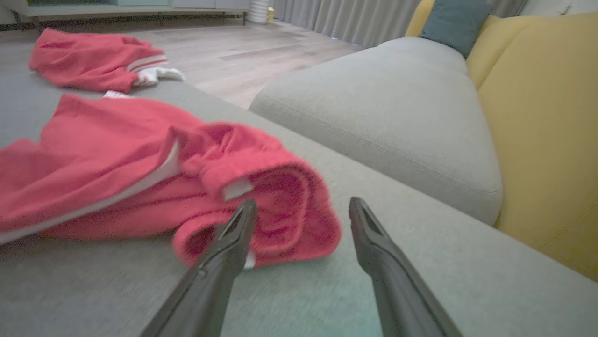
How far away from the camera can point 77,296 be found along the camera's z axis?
123mm

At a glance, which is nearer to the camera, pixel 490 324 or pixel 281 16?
pixel 490 324

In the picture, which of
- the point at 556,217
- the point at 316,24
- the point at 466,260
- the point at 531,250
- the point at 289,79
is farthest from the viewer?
the point at 316,24

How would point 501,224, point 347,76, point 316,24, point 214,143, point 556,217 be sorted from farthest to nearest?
point 316,24 → point 347,76 → point 501,224 → point 556,217 → point 214,143

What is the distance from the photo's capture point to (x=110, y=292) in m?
0.128

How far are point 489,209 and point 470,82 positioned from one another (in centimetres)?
92.4

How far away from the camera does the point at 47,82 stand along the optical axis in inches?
11.74

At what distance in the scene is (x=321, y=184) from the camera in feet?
0.467

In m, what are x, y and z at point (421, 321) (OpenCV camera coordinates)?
(0.030, 0.033, 0.056)

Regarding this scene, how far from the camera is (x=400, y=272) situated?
69 millimetres

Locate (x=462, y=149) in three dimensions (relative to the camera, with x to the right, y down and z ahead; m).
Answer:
(0.318, -0.074, 0.443)

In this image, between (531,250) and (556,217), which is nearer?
(531,250)

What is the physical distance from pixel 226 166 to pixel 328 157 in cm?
18.6

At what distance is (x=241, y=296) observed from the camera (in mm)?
139

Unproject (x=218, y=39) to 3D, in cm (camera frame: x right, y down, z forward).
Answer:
(-72.3, -132.1, 202.9)

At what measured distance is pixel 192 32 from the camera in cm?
206.5

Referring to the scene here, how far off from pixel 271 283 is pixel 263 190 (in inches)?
2.38

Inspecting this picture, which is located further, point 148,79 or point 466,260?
point 148,79

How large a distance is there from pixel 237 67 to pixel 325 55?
113.5 cm

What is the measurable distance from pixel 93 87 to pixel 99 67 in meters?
0.035

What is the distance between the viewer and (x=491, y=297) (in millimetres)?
175

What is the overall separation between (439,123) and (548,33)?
1.862 feet

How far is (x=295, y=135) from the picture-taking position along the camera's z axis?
1.101 ft
